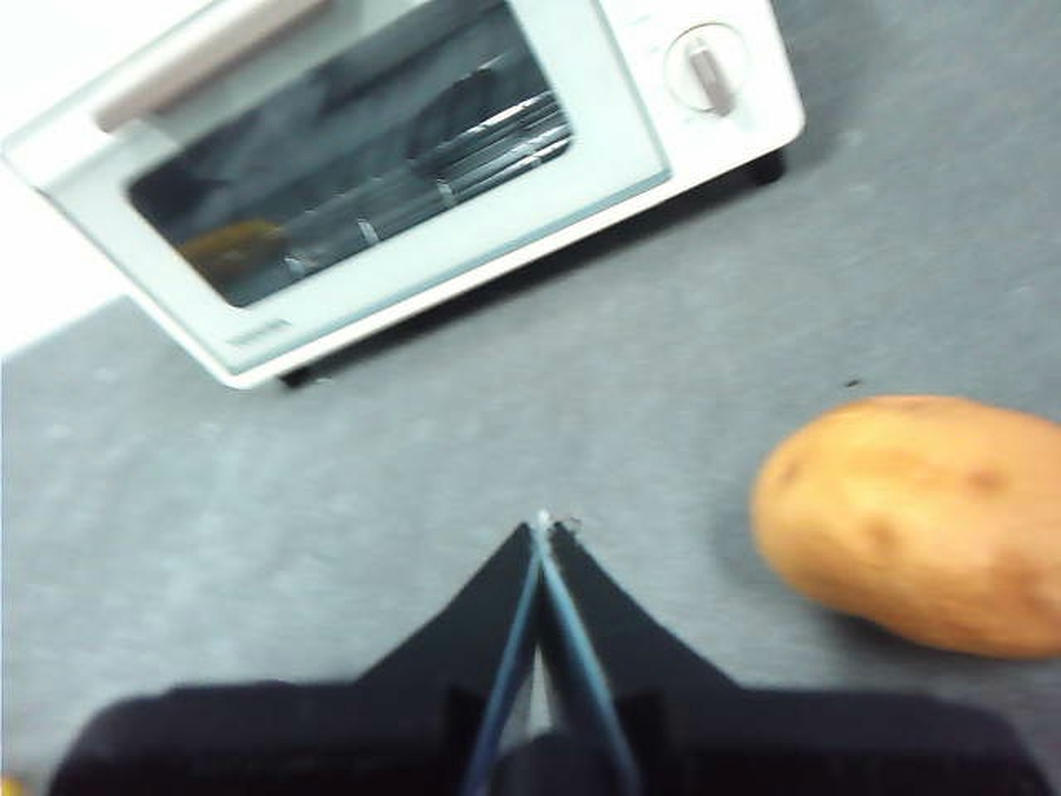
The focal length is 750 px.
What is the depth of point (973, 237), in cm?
30.1
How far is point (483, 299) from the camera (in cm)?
45.4
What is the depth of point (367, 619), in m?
0.32
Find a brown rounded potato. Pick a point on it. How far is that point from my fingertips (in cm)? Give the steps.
Where the fingertips would meet: at (543, 540), depth: about 13.4 cm
Brown rounded potato: at (907, 509), depth: about 17.6 cm
Forward = object depth - fingertip depth = 17.6 - 13.4 = 4.2 cm
Right of the fingertips: about 8.5 cm
Down from the fingertips: about 0.1 cm
Total distance = sqrt(forward^2 + right^2 + down^2) = sqrt(4.2^2 + 8.5^2 + 0.1^2) = 9.5 cm
